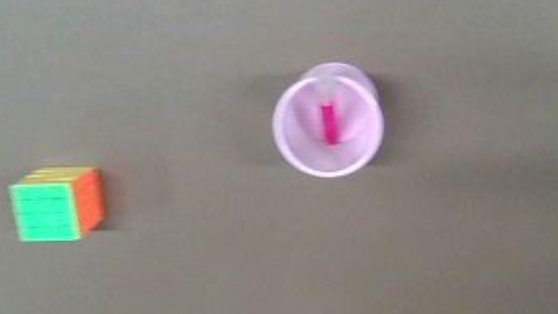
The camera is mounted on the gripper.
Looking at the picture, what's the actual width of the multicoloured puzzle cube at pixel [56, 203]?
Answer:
0.085 m
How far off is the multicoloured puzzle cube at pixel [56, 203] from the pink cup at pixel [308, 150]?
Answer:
0.255 m
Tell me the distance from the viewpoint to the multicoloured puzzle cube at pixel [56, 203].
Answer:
0.603 m
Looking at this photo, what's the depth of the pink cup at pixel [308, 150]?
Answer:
0.572 m
